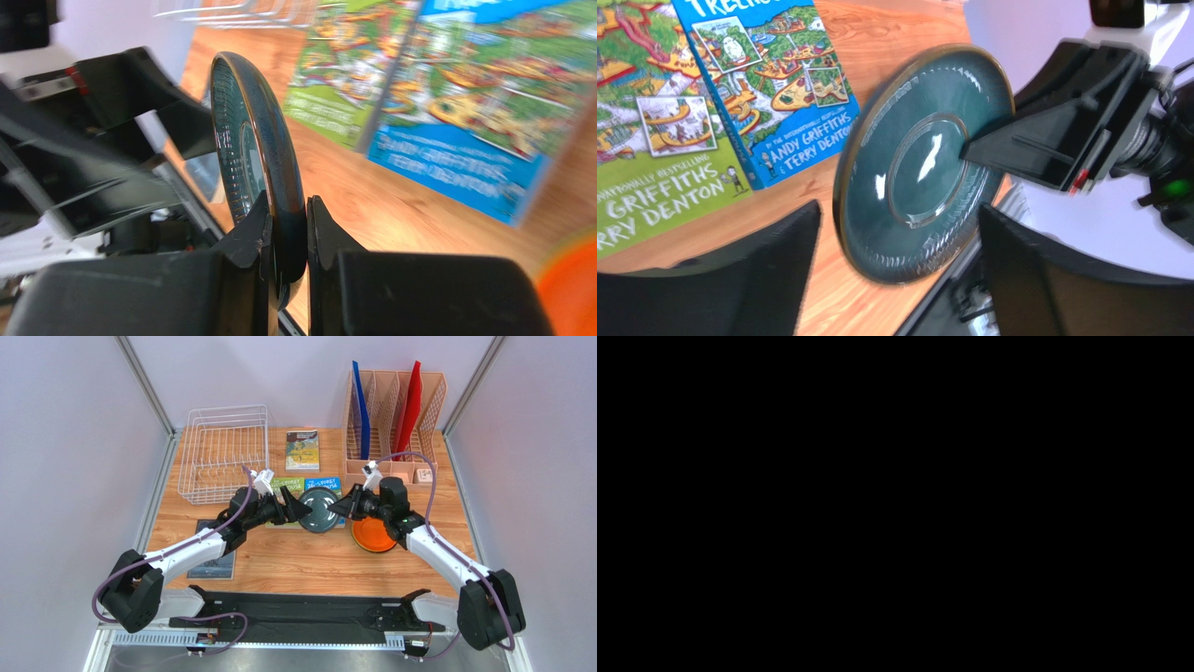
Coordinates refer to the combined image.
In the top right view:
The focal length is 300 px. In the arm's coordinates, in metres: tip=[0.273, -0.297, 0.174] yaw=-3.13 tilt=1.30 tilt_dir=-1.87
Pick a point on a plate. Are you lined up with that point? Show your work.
Plate: at (919, 161)
Spot straight below the gripper: (881, 211)
Error right in the image ≈ 0.015 m
Error up in the image ≈ 0.029 m
Image right, in the arm's axes = (cos(yaw), sin(yaw)) = (cos(-3.13), sin(-3.13)) = (-1.000, -0.012)
Image up, in the arm's axes = (-sin(yaw), cos(yaw)) = (0.012, -1.000)
Move = error right × image right + error up × image up = 0.015 × (-1.000, -0.012) + 0.029 × (0.012, -1.000) = (-0.015, -0.029) m
Goal = tip + move = (0.273, -0.297) + (-0.015, -0.029) = (0.258, -0.326) m
Distance to move = √((-0.015)² + (-0.029)²) = 0.033 m
Lined up (within 0.02 m)? 0.033 ≥ 0.02, so no
